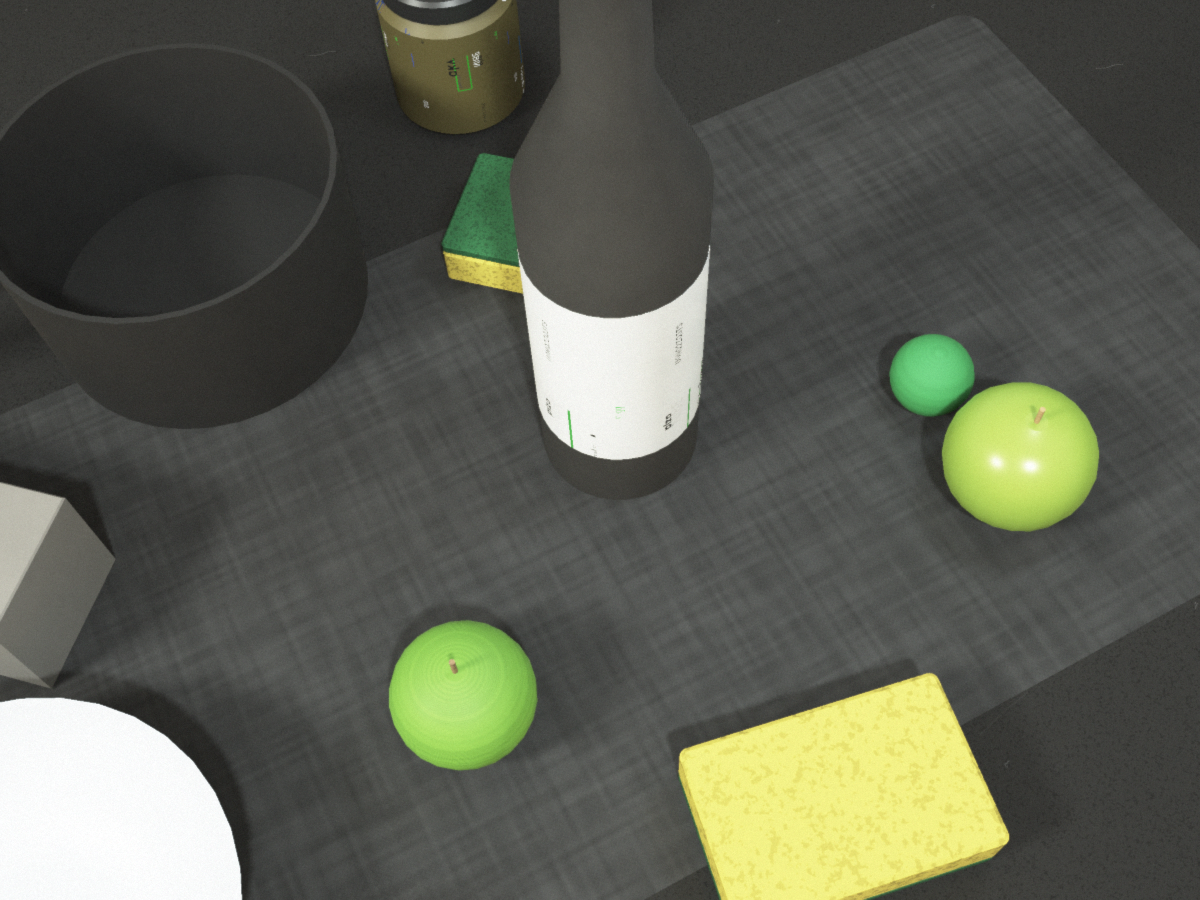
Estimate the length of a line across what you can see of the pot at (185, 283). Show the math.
Real size ≈ 19.3 cm
Opposite edges: (128, 51), (221, 425)
Size in the image = √((221 − 128)² + (425 − 51)²) = 385 px
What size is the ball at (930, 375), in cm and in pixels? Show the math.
Real size ≈ 3.9 cm
Opposite edges: (902, 404), (961, 345)
Size in the image = √((961 − 902)² + (404 − 345)²) = 83 px
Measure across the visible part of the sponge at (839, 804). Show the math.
Real size ≈ 11.6 cm
Opposite edges: (702, 847), (975, 762)
Size in the image = √((975 − 702)² + (847 − 762)²) = 286 px
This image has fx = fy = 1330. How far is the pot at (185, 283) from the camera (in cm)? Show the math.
Depth = focal length × real size ÷ size in the image = 1330 × 19.3 ÷ 385 = 66.7 cm
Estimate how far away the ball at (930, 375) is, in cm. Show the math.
Depth = focal length × real size ÷ size in the image = 1330 × 3.9 ÷ 83 = 62.5 cm
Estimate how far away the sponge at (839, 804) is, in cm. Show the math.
Depth = focal length × real size ÷ size in the image = 1330 × 11.6 ÷ 286 = 53.9 cm
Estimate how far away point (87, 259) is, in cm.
71.4
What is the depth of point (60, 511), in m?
0.573
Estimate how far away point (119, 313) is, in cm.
69.6
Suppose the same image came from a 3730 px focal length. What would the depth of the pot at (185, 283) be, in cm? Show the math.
Depth = focal length × real size ÷ size in the image = 3730 × 19.3 ÷ 385 = 187.0 cm
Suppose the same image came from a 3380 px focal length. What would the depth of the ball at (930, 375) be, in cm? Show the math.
Depth = focal length × real size ÷ size in the image = 3380 × 3.9 ÷ 83 = 158.8 cm
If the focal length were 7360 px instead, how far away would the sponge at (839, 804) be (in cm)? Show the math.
Depth = focal length × real size ÷ size in the image = 7360 × 11.6 ÷ 286 = 298.5 cm
